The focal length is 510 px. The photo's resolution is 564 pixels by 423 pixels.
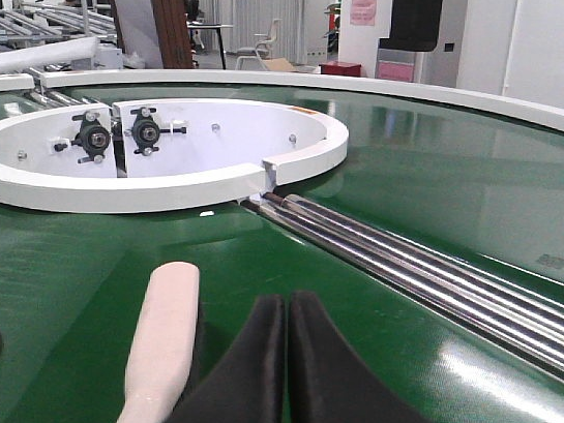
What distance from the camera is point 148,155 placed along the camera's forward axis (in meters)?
1.133

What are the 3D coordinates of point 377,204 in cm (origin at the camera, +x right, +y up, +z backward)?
(12.9, 1.0, -69.0)

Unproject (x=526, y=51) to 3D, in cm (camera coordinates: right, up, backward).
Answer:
(154.2, 101.5, -322.8)

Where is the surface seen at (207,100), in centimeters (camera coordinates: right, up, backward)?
(-16.8, 25.2, -115.5)

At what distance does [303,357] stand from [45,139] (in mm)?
990

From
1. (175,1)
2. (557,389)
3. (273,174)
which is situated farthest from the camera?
(175,1)

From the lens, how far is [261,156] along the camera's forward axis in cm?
112.2

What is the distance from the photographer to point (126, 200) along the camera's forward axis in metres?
0.614

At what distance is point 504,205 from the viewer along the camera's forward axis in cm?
69.0

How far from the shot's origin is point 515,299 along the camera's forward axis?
0.467 m

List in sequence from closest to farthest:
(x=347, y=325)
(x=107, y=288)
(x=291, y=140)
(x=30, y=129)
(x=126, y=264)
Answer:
(x=347, y=325), (x=107, y=288), (x=126, y=264), (x=30, y=129), (x=291, y=140)

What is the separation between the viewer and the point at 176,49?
6.604 feet

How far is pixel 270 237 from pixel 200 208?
0.122 m

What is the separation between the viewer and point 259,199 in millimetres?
690

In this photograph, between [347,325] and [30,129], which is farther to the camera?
[30,129]

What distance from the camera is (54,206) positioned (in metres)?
0.620

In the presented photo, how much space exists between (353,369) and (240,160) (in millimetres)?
1073

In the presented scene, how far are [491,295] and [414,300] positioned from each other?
0.074m

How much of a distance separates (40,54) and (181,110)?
3.176 feet

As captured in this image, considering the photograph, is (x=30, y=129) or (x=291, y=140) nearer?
(x=30, y=129)

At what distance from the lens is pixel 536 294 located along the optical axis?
47.7cm

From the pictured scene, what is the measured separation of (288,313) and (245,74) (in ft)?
5.424
